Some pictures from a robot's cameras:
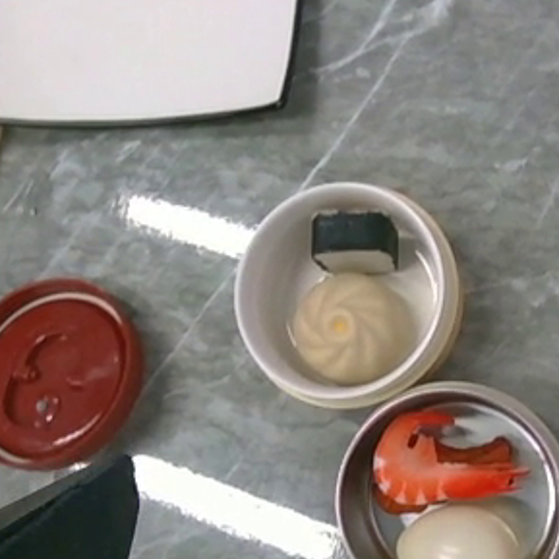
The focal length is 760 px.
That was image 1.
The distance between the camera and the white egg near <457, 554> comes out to 0.368 m.
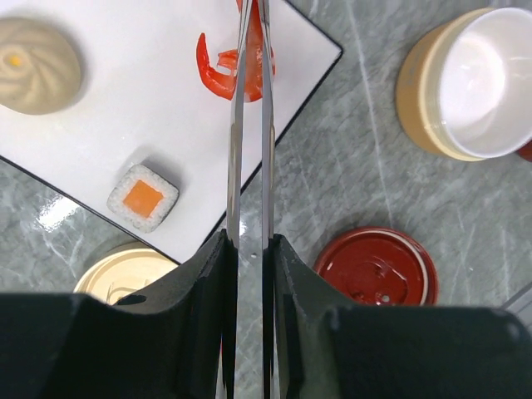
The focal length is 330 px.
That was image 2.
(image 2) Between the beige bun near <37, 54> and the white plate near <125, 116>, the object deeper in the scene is the white plate.
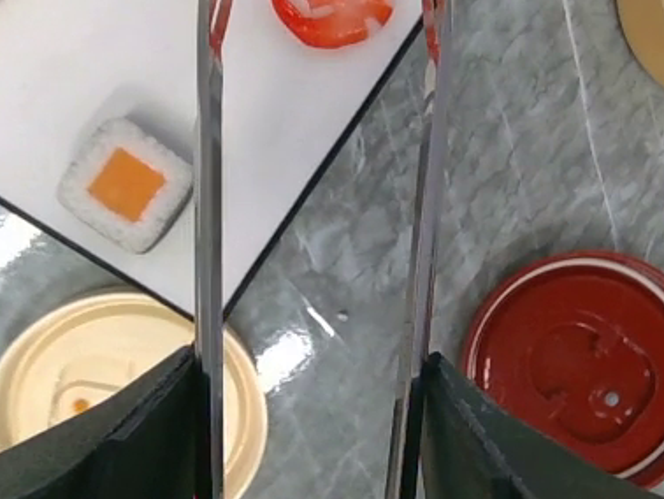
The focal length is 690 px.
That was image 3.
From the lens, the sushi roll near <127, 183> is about 0.253 m away.
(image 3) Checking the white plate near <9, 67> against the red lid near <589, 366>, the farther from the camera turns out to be the red lid.
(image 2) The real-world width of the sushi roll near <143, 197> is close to 0.041 m.
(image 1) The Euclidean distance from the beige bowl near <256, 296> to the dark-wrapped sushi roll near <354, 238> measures 0.064 m.
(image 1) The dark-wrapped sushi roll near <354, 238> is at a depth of 0.380 m.
